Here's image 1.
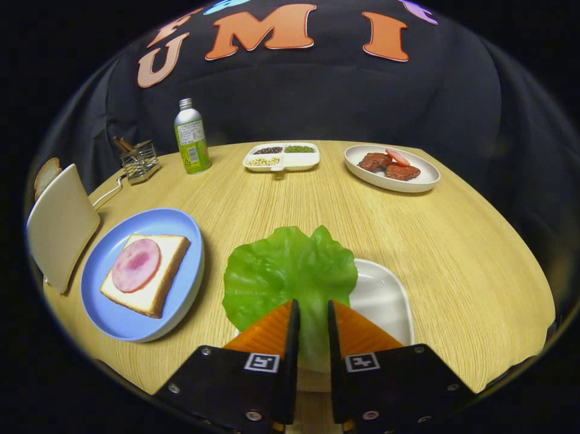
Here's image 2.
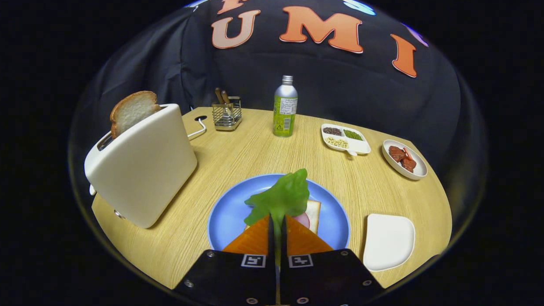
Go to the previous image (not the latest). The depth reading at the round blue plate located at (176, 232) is 0.230 meters.
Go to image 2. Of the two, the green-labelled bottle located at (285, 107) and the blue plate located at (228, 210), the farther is the green-labelled bottle.
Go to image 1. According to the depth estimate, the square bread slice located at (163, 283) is 0.157 meters from the camera.
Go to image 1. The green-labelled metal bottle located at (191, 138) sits 0.352 meters from the camera.
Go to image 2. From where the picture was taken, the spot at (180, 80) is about 0.649 meters away.
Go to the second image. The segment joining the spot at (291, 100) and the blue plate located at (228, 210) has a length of 0.323 meters.
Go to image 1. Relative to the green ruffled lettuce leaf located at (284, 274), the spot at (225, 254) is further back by 0.058 meters.
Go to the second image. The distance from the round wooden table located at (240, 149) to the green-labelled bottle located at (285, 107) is 0.172 meters.
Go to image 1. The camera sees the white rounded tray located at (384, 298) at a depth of 0.146 meters.
